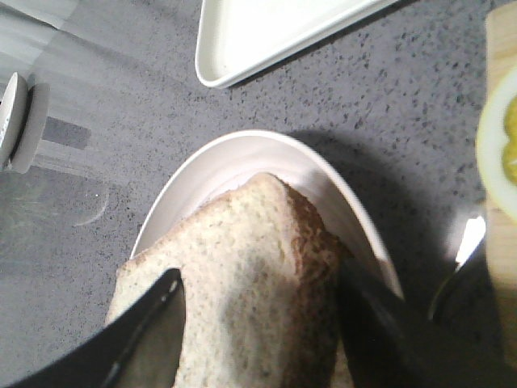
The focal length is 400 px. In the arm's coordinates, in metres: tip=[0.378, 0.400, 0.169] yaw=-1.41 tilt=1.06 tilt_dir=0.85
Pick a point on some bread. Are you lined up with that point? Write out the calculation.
Bread: at (255, 254)
Going straight down, the gripper lands at: (276, 294)
Error right in the image: about -0.009 m
Error up in the image: about 0.014 m
Image right, in the arm's axes = (cos(yaw), sin(yaw)) = (cos(-1.41), sin(-1.41)) = (0.160, -0.987)
Image up, in the arm's axes = (-sin(yaw), cos(yaw)) = (0.987, 0.160)
Move = error right * image right + error up * image up = -0.009 * (0.160, -0.987) + 0.014 * (0.987, 0.160) = (0.012, 0.011) m
New position = tip + move = (0.378, 0.400) + (0.012, 0.011) = (0.390, 0.411) m
Distance to move = sqrt(0.012^2 + 0.011^2) = 0.016 m
Lined up (within 0.02 m)? 0.016 < 0.02, so yes
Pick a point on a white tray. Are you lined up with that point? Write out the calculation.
White tray: at (245, 35)
Going straight down, the gripper lands at: (276, 294)
Error right in the image: about -0.069 m
Error up in the image: about 0.170 m
Image right, in the arm's axes = (cos(yaw), sin(yaw)) = (cos(-1.41), sin(-1.41)) = (0.160, -0.987)
Image up, in the arm's axes = (-sin(yaw), cos(yaw)) = (0.987, 0.160)
Move = error right * image right + error up * image up = -0.069 * (0.160, -0.987) + 0.170 * (0.987, 0.160) = (0.157, 0.095) m
New position = tip + move = (0.378, 0.400) + (0.157, 0.095) = (0.535, 0.495) m
Distance to move = sqrt(0.157^2 + 0.095^2) = 0.184 m
Lined up (within 0.02 m)? 0.184 >= 0.02, so no
